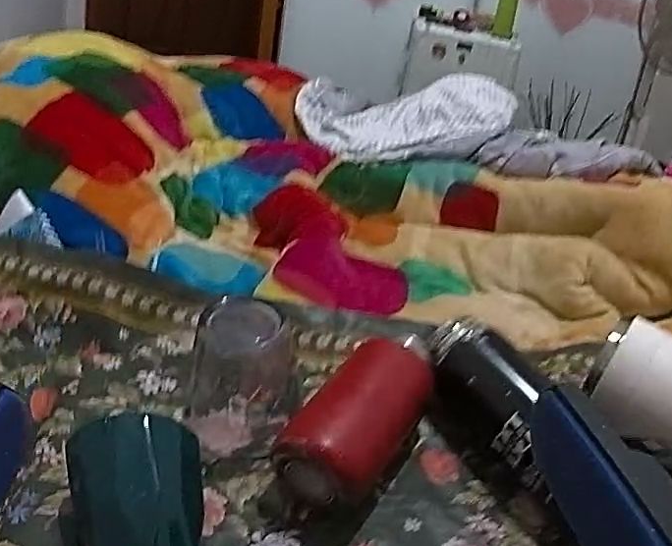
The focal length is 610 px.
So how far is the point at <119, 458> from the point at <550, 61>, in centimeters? 223.2 centimeters
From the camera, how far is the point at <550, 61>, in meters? 2.098 meters
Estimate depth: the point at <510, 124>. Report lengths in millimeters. 1057 millimeters
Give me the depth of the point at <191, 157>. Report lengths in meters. 0.869 meters
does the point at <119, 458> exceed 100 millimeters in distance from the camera yes
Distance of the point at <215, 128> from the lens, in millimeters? 952 millimeters
